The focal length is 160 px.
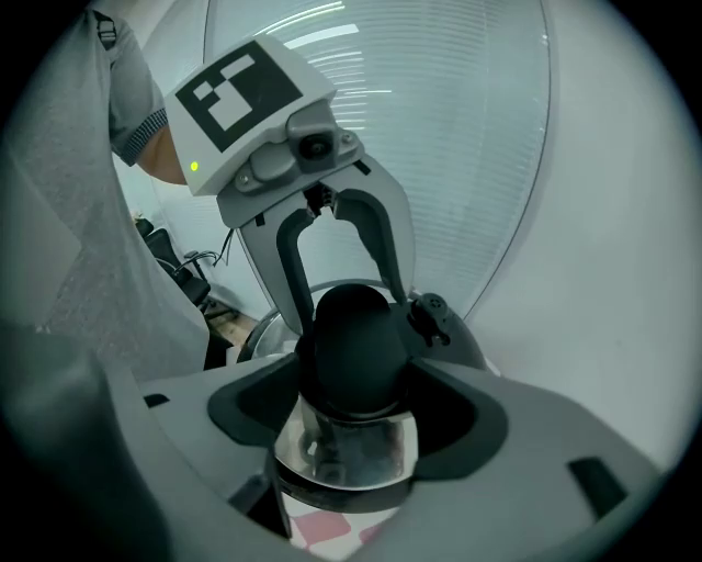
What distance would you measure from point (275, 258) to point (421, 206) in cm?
43.4

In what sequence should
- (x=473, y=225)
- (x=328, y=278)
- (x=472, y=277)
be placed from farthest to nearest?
(x=328, y=278)
(x=472, y=277)
(x=473, y=225)

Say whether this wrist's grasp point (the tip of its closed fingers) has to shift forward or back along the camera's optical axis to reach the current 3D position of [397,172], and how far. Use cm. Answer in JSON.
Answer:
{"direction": "forward", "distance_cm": 26.8}

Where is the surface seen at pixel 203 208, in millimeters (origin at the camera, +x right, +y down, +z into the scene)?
(-822, -390, 698)

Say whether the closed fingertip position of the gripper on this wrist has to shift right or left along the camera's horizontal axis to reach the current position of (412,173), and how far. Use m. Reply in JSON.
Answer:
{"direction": "right", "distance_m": 0.161}

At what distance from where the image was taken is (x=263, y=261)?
0.095m

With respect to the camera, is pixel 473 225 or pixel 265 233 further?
pixel 473 225

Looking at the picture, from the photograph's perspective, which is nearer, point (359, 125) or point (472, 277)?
point (359, 125)

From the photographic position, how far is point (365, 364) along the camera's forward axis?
0.252 ft

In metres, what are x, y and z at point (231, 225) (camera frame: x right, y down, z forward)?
(-0.074, -0.033, 0.088)

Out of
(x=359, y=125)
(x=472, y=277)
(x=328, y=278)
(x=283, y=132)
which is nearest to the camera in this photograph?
(x=283, y=132)

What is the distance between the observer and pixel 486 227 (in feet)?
1.222

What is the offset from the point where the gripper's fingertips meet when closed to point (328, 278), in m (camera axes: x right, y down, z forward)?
(-0.088, -0.054, 0.563)

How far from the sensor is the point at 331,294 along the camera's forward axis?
0.341 ft

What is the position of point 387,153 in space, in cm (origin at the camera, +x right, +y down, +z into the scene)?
(8.9, -31.1, 35.0)

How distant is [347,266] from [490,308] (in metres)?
0.552

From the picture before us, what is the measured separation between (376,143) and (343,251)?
0.346 m

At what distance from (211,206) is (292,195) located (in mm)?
959

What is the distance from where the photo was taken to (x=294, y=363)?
0.079 metres

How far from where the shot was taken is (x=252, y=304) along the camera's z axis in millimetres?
1125

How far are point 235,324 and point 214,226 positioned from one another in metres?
0.928

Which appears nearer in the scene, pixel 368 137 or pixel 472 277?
pixel 368 137

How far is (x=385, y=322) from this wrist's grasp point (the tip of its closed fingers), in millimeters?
40

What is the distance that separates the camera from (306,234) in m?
0.576

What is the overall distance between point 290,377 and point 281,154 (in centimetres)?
12.2

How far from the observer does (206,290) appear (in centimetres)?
107.8

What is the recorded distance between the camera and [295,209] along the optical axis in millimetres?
94
